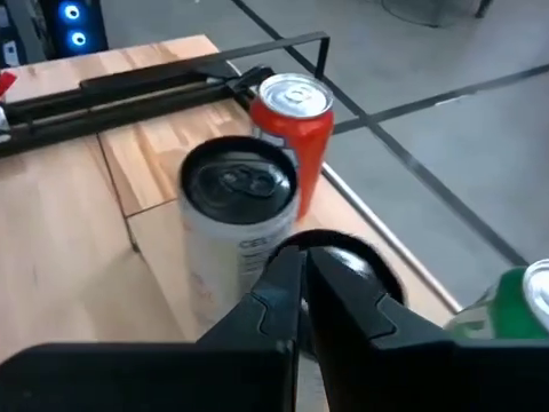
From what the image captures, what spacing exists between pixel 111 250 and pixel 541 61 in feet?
10.68

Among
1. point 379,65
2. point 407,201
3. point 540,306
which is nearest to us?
point 540,306

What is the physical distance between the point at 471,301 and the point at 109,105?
1.32 metres

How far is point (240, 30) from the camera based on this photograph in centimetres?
247.9

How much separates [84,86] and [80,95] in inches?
0.64

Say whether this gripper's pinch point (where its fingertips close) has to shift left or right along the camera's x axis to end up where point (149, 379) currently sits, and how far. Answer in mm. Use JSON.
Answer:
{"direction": "left", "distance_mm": 23}

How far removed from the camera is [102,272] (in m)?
0.35

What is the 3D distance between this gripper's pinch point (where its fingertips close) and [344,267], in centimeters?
2.1

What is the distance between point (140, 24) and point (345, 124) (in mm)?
1532

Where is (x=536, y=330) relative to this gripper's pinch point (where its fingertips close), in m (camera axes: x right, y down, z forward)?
(0.115, 0.042, 0.067)

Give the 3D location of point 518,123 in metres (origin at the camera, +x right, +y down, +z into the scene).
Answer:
(1.390, -0.472, 2.084)

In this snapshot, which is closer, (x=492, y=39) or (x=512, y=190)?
(x=512, y=190)

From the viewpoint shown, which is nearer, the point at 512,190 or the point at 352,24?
the point at 512,190

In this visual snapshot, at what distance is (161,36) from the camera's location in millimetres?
2325

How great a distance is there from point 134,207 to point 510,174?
1903 mm

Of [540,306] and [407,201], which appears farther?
[407,201]

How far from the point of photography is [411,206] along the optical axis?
5.178 ft

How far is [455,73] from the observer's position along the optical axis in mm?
2371

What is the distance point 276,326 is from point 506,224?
1.80 meters

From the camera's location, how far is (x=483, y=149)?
1888mm

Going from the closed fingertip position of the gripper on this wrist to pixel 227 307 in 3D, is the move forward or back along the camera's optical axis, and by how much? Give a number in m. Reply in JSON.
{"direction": "forward", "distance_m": 0.094}

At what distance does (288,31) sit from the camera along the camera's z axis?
8.303 feet

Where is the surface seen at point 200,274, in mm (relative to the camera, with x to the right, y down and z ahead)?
(-37, 34, 187)

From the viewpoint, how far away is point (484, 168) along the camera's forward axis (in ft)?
5.88

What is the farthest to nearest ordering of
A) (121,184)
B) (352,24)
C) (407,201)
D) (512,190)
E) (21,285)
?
1. (352,24)
2. (512,190)
3. (407,201)
4. (121,184)
5. (21,285)

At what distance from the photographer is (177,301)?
29.1cm

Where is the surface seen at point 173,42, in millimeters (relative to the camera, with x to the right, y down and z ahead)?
(-172, -278, 630)
